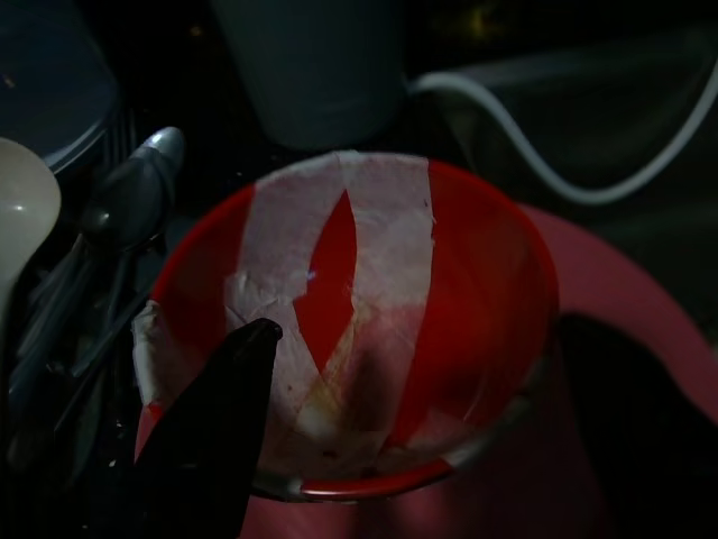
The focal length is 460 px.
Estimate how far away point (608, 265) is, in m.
0.197
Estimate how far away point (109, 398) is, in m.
0.201
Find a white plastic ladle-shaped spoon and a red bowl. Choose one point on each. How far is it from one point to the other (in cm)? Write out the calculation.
White plastic ladle-shaped spoon: pixel (28, 184), depth ≈ 26.5 cm
Red bowl: pixel (405, 280), depth ≈ 19.7 cm
Offset in the image plane ≈ 22.1 cm
Depth offset = 26.5 − 19.7 = 6.8 cm
Total distance = √(offset in the image plane² + depth offset²) = √(22.1² + 6.8²) = 23.1 cm
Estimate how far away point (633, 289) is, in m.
0.189
